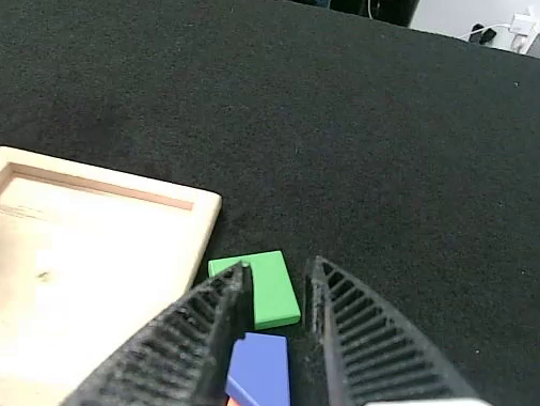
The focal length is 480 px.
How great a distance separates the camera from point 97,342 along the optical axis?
0.658 feet

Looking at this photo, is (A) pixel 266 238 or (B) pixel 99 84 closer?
(A) pixel 266 238

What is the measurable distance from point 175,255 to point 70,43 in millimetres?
191

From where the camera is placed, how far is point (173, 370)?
8.9 centimetres

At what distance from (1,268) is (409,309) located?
0.183m

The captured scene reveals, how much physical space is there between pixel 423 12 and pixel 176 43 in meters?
1.072

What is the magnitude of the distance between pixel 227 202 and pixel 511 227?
0.157 meters

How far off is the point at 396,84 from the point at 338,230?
0.142 m

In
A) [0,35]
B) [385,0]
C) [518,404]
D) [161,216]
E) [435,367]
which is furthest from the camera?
[385,0]

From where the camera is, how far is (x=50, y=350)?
0.196m

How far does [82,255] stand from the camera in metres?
0.225

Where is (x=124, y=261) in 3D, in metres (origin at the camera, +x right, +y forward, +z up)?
(-0.067, 0.225, -0.027)

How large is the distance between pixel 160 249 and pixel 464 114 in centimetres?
22.3

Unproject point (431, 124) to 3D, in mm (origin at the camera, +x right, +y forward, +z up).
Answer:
(106, 315, 52)

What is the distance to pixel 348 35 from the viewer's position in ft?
1.231

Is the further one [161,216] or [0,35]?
[0,35]

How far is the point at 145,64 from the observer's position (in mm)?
324

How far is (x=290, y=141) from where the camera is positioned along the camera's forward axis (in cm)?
29.1

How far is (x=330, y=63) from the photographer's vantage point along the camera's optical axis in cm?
34.7

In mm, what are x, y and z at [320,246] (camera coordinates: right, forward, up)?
(26, 243, -22)

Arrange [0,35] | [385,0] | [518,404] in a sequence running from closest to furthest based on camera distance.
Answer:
[518,404] < [0,35] < [385,0]

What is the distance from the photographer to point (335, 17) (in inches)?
15.38

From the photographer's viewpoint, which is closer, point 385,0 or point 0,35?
point 0,35
